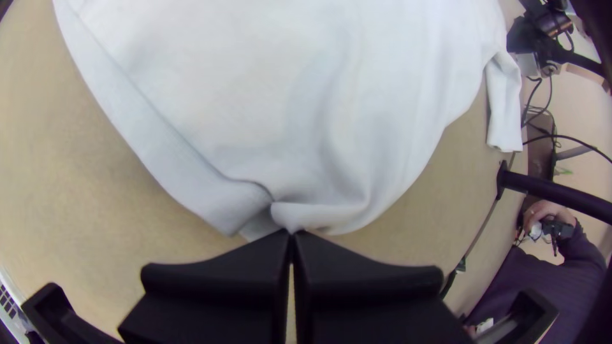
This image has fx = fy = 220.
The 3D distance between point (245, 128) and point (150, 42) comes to 3.1 inches.
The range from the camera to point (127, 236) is 4.2 inches.
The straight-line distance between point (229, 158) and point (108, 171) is 3.0 inches.
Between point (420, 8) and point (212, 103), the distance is 8.1 inches.
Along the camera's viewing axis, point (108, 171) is 3.8 inches out.
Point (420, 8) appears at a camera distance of 5.3 inches.
